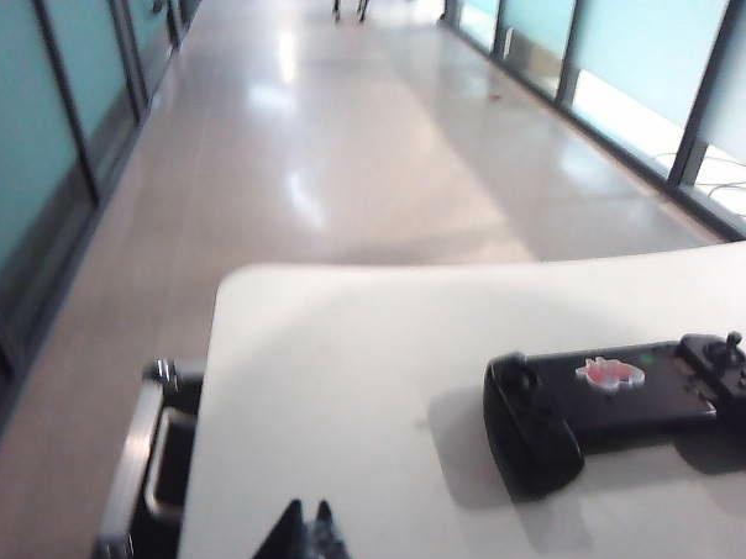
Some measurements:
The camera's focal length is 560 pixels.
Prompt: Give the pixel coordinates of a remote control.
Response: (618, 402)

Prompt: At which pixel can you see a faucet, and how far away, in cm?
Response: I can't tell, because I don't see any faucet.

